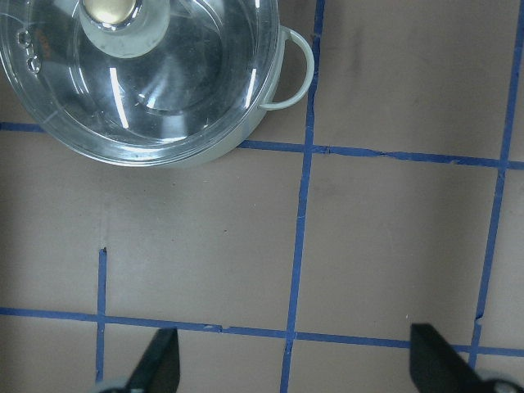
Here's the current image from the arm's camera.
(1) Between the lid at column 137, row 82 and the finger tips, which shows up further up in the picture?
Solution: In the picture, the lid at column 137, row 82 appears further up.
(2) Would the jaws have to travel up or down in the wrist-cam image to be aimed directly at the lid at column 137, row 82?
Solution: Direction: up.
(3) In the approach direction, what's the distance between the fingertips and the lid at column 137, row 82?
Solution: Something like 0.247 metres.
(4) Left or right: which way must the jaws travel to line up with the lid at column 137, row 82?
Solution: Confirmed: left.
